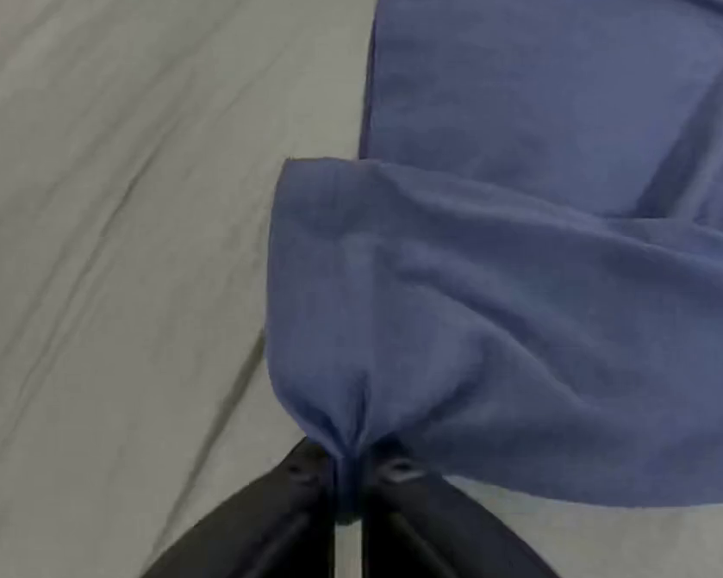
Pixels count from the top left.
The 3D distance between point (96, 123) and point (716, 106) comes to 33.7 cm.
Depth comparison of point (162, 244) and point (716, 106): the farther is point (716, 106).
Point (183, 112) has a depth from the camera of 20.4 cm.
